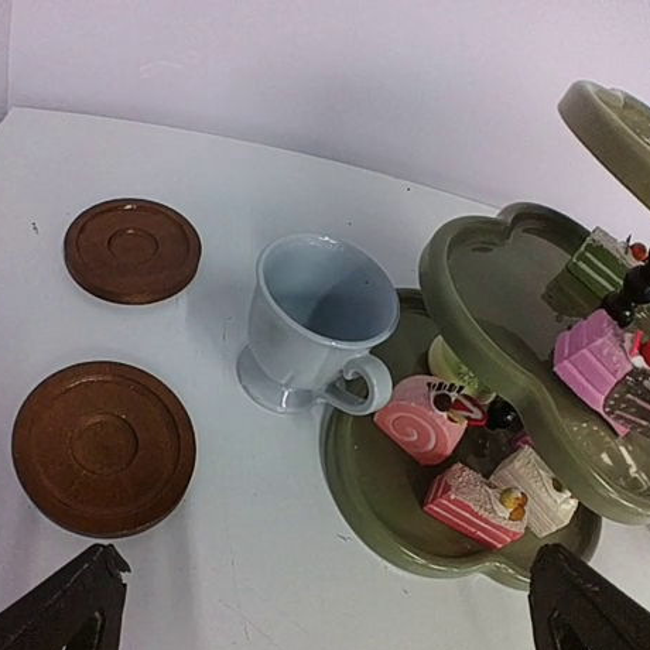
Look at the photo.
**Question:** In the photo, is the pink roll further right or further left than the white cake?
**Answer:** left

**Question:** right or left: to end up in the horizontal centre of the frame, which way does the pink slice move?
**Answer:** left

